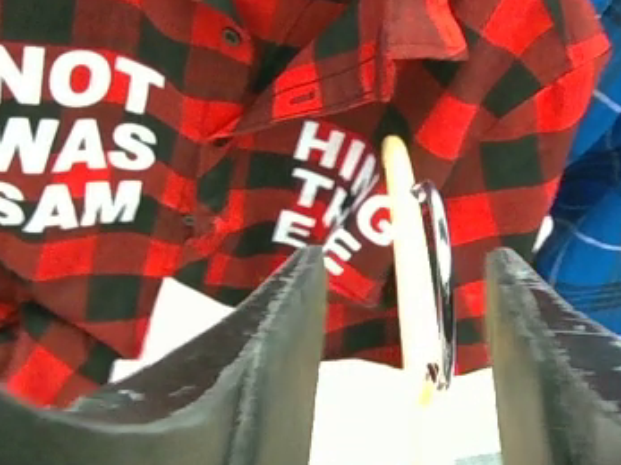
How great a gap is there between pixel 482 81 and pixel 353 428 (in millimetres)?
305

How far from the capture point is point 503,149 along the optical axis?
0.418 meters

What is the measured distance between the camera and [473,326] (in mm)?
521

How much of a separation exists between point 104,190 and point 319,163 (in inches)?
5.81

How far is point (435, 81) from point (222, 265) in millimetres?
245

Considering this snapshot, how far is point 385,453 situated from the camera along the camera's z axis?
55.2 cm

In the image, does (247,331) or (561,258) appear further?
(561,258)

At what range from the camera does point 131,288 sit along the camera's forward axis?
1.826 ft

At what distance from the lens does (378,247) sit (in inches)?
17.83

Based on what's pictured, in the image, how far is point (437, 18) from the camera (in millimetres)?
340

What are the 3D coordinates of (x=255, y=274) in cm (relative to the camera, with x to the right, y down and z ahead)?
(-1.0, 0.8, 13.2)

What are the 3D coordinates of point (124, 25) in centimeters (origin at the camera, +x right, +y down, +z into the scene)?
(-11.0, -12.4, 42.5)

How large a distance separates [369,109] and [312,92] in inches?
2.04

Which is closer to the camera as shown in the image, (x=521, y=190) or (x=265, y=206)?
(x=521, y=190)

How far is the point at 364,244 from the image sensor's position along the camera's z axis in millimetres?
457

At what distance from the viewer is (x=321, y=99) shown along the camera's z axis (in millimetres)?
392

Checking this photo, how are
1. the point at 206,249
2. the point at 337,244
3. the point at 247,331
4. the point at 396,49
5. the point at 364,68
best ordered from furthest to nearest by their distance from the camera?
the point at 206,249
the point at 337,244
the point at 364,68
the point at 396,49
the point at 247,331

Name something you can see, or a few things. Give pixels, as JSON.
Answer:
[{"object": "hook", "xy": [439, 283]}]
